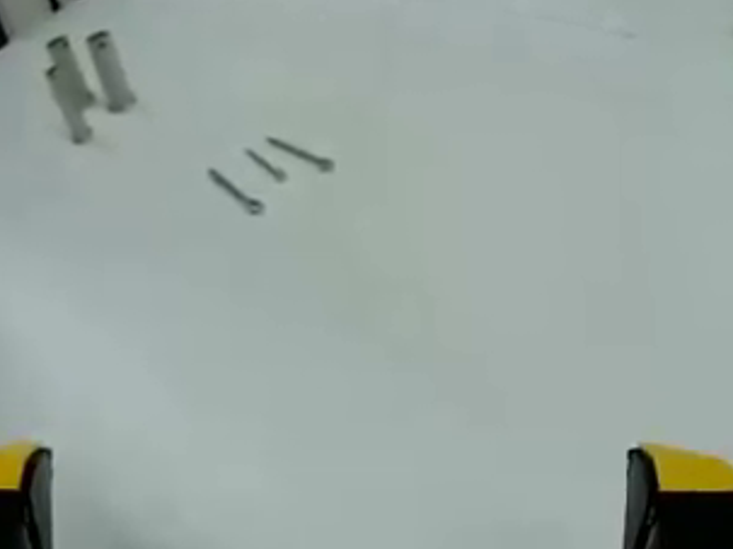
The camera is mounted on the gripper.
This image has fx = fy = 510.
What distance is the surface at (296,414) from the camera at?
a. 103 millimeters
b. 201 millimeters
Answer:
b.
Please tell me whether the surface at (477,453) or the surface at (85,61) is farther from the camera.
a. the surface at (85,61)
b. the surface at (477,453)
Answer:
a.
The surface at (702,126) and the surface at (85,61): distance?
a. 282 millimeters
b. 1131 millimeters
c. 2264 millimeters
d. 565 millimeters
Answer:
d.
what is distance of the surface at (296,289) to the camera
a. 242 millimeters
b. 450 millimeters
Answer:
a.
At what distance from the camera does the surface at (702,126) appear?
a. 311 millimeters
b. 155 millimeters
Answer:
a.
Which of the surface at (661,165) and the surface at (344,68) is at the front, depth-wise?
a. the surface at (344,68)
b. the surface at (661,165)
Answer:
b.
